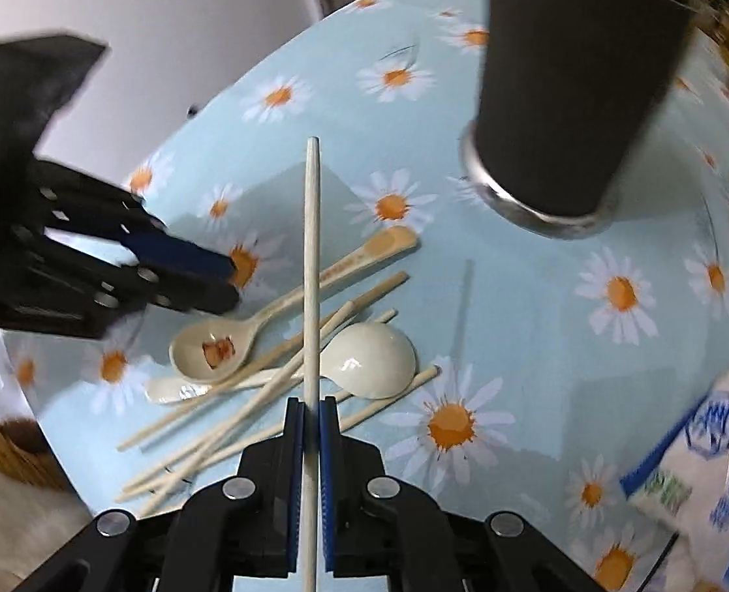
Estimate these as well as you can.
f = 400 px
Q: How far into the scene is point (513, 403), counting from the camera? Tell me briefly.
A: From where the picture was taken, point (513, 403) is about 19.5 cm away.
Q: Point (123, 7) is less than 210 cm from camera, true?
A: Yes.
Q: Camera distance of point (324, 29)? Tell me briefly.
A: In this image, the depth of point (324, 29) is roughly 33.8 cm.
